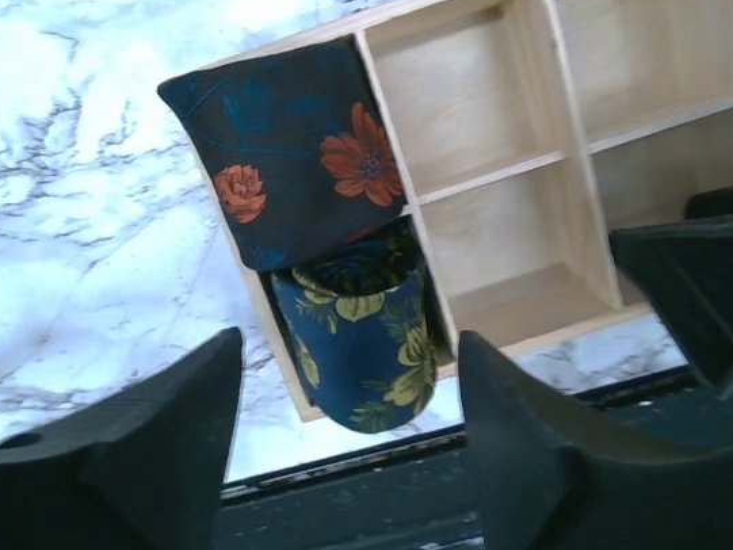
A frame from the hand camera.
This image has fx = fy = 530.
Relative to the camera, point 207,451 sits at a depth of 11.1 cm.
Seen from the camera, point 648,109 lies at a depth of 26.8 cm.
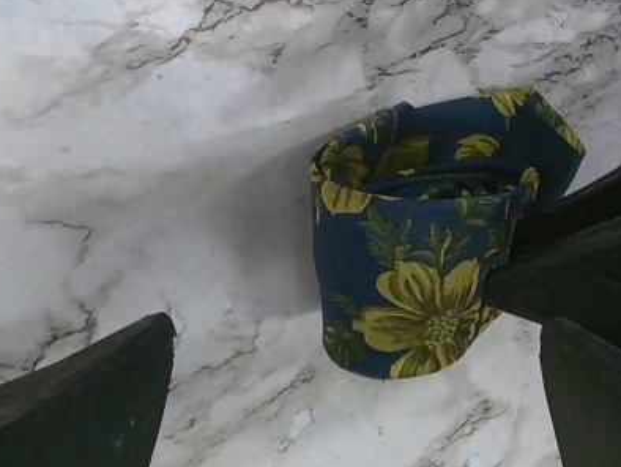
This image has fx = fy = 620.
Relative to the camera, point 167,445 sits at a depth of 21.9 cm.
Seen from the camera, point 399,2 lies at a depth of 22.8 cm.
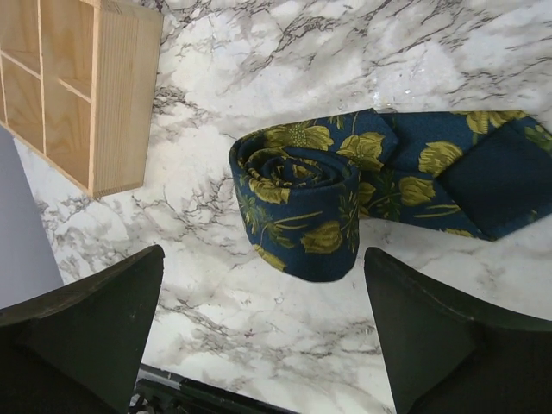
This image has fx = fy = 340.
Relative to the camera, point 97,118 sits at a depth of 26.5 cm.
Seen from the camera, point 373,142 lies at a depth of 18.8 cm.
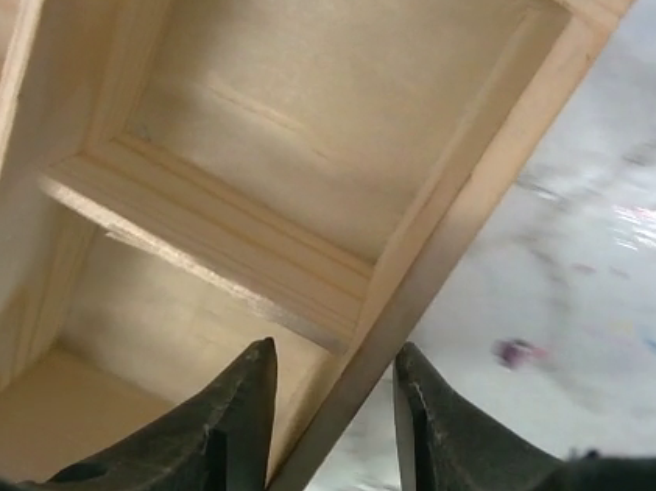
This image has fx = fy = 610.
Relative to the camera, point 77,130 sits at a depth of 13.6 cm.
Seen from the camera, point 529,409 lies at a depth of 16.9 cm.
